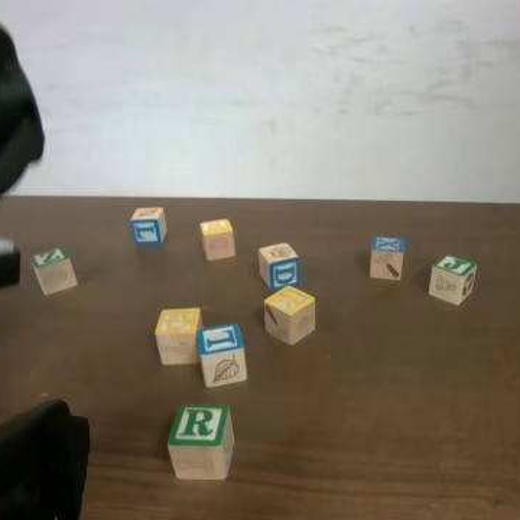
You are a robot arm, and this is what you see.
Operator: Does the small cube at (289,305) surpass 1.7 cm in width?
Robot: yes
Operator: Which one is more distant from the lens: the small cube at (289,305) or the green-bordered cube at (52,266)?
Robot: the green-bordered cube
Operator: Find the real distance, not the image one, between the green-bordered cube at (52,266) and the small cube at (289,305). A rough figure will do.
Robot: about 23 cm
